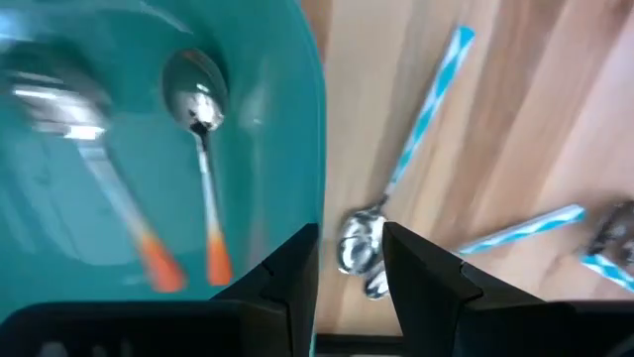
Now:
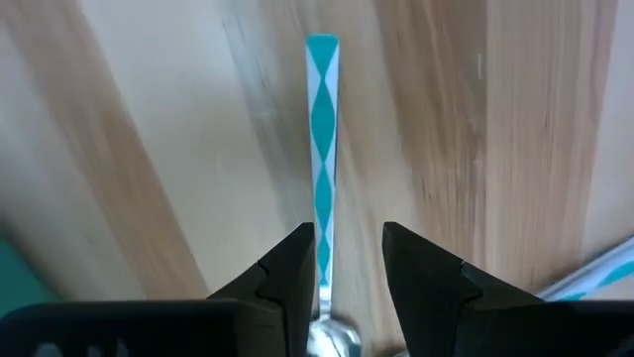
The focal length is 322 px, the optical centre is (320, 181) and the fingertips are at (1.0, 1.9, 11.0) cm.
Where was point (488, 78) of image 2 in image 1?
[530, 88]
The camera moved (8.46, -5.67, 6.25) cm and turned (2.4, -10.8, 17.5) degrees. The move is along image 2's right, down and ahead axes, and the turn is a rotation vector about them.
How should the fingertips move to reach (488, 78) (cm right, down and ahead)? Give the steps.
In image 1: (530, 88)
Lens distortion: small
With the camera's turn undone = (530, 88) rotated by (-2.4, 10.8, -17.5) degrees = (580, 14)
Disparity in x = 580 − 488 = 92 px
Pixels from centre = 580 − 320 = 260 px
Depth = (focal length × move right − pixels from centre × move ahead) / disparity = (322 × 8.46 − 260 × 6.25) / 92 = (2724.12 − 1625) / 92 = 1099.12 / 92 = 11.9 cm
Right of the camera ≈ 6.3 cm
Down from the camera ≈ -3.9 cm
Offset = (right, down, depth) − fingertips = (6.3, -3.9, 11.9) − (1.0, 1.9, 11.0) = (5.3, -5.8, 0.9) cm
Between the fingers? no
